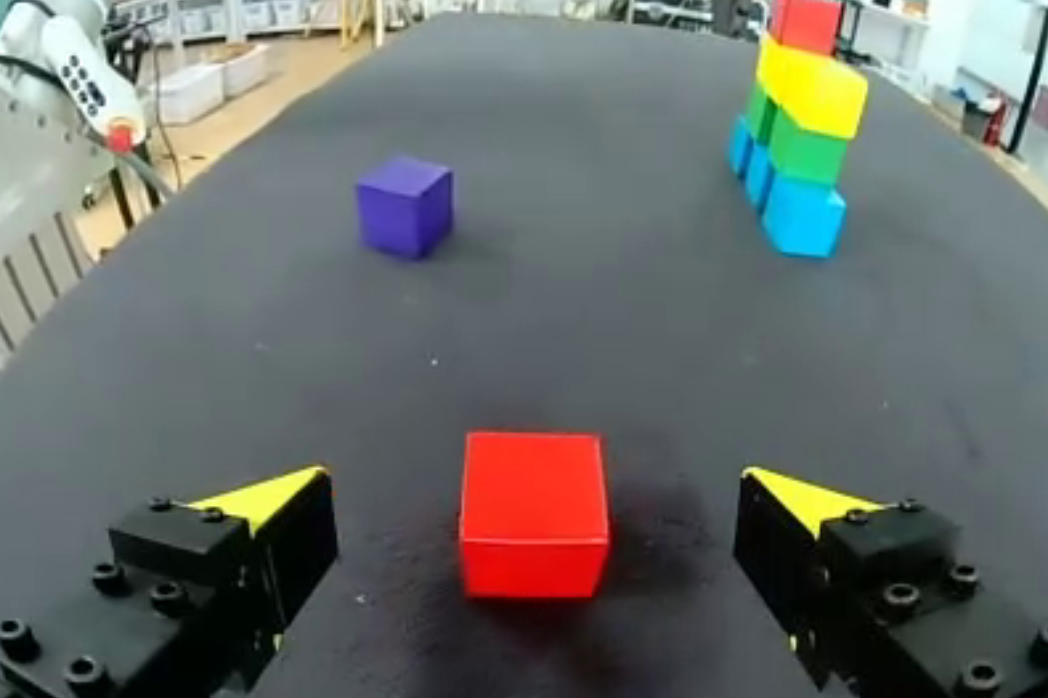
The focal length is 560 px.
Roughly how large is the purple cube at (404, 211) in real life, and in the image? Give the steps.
Actual size ≈ 4.3 cm
Endpoints: (404, 157), (404, 258)
Apparent size = 258 − 157 = 101 px
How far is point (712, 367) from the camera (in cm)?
19.0
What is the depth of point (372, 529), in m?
0.13
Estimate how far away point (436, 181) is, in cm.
22.7
